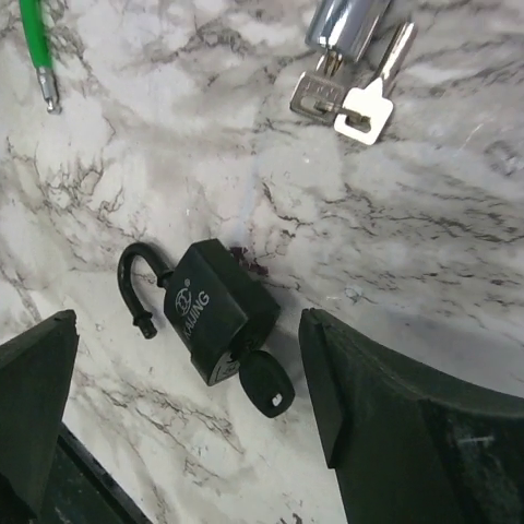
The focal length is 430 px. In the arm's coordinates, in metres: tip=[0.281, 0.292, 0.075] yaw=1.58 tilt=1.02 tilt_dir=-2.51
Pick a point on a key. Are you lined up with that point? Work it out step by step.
Key: pixel (370, 103)
Spot straight below the gripper: (264, 302)
Offset right in the picture ≈ 0.037 m
Offset up in the picture ≈ 0.077 m
Picture right, in the arm's axes = (cos(yaw), sin(yaw)) = (cos(1.58), sin(1.58)) = (-0.009, 1.000)
Picture up, in the arm's axes = (-sin(yaw), cos(yaw)) = (-1.000, -0.009)
Move = offset right × picture right + offset up × picture up = 0.037 × (-0.009, 1.000) + 0.077 × (-1.000, -0.009) = (-0.077, 0.036) m
New position = tip + move = (0.281, 0.292) + (-0.077, 0.036) = (0.204, 0.328) m
Distance to move = √((-0.077)² + 0.036²) = 0.085 m
Lined up (within 0.02 m)? 0.085 ≥ 0.02, so no
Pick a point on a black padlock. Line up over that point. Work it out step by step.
Black padlock: pixel (222, 311)
Spot straight below the gripper: (264, 302)
Offset right in the picture ≈ -0.016 m
Offset up in the picture ≈ -0.005 m
Picture right, in the arm's axes = (cos(yaw), sin(yaw)) = (cos(1.58), sin(1.58)) = (-0.009, 1.000)
Picture up, in the arm's axes = (-sin(yaw), cos(yaw)) = (-1.000, -0.009)
Move = offset right × picture right + offset up × picture up = -0.016 × (-0.009, 1.000) + (-0.005) × (-1.000, -0.009) = (0.005, -0.016) m
New position = tip + move = (0.281, 0.292) + (0.005, -0.016) = (0.286, 0.276) m
Distance to move = √(0.005² + (-0.016)²) = 0.017 m
Lined up already (within 0.02 m)? 0.017 < 0.02, so yes
